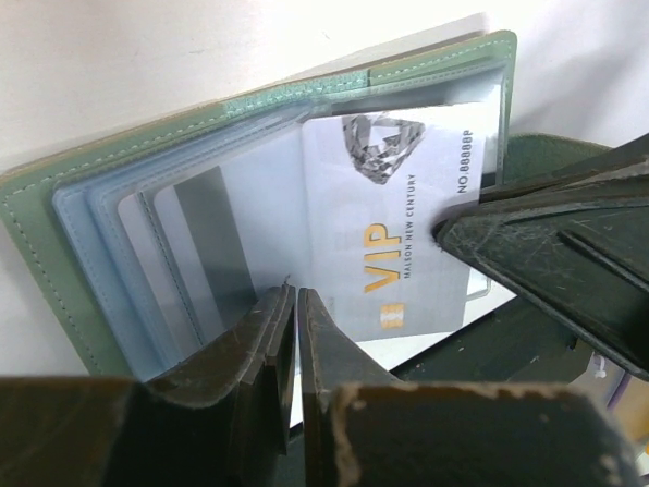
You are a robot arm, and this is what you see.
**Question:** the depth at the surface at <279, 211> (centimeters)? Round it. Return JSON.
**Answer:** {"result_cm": 14}

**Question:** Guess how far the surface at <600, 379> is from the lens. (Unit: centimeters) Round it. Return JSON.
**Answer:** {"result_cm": 44}

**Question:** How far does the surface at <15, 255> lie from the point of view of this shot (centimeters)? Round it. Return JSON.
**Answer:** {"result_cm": 11}

